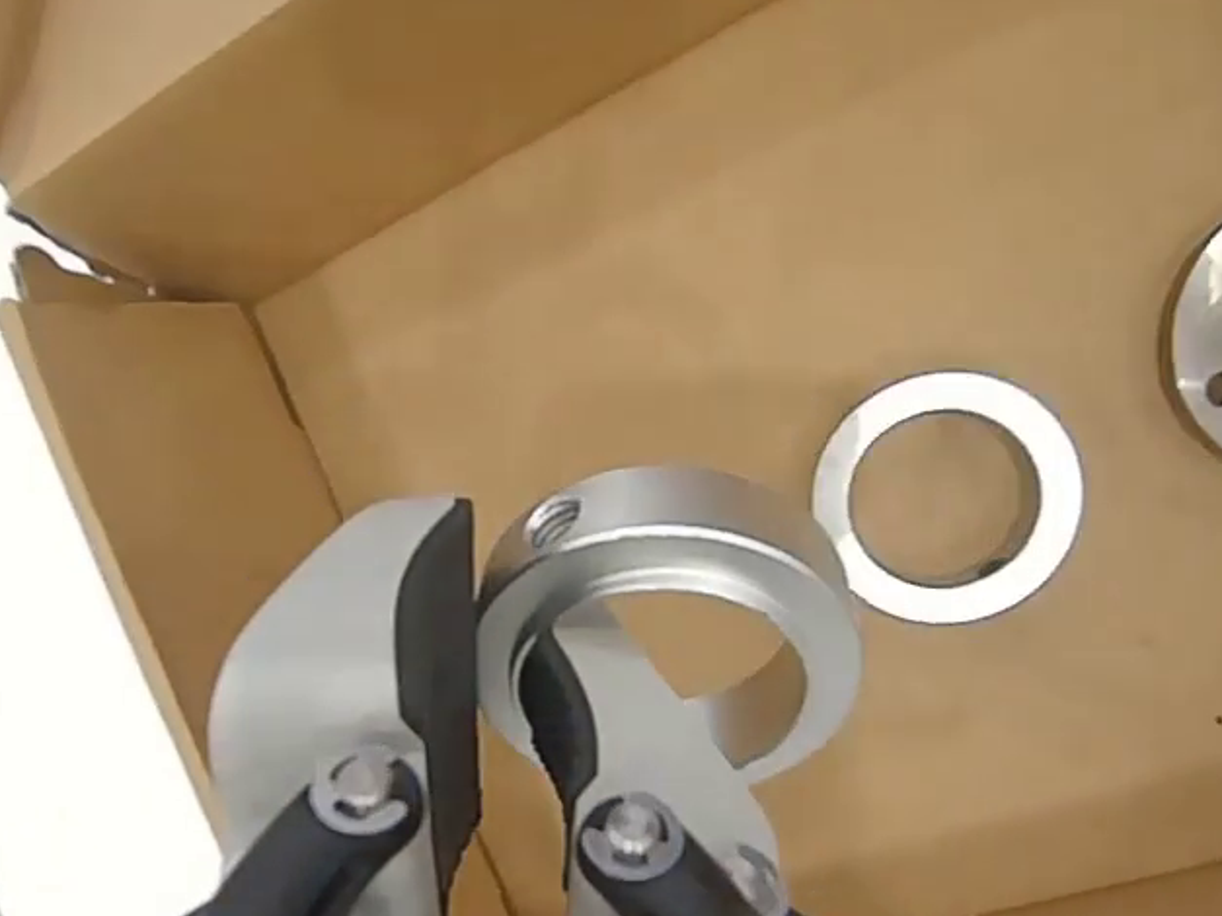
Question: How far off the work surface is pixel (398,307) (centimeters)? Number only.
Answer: 0.0

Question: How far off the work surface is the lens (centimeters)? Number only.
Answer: 22.0

